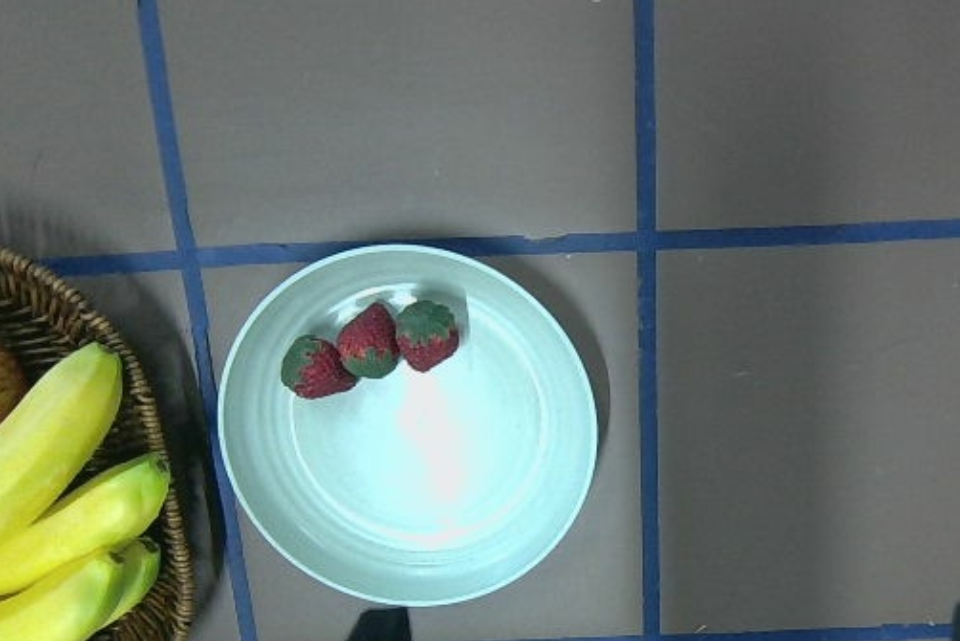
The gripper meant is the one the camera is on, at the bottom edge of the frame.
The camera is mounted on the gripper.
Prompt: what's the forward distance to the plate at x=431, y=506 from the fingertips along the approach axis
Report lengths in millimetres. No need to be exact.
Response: 326 mm

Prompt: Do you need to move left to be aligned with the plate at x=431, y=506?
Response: yes

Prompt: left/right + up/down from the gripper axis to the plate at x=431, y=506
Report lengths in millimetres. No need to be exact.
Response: left by 122 mm and down by 86 mm

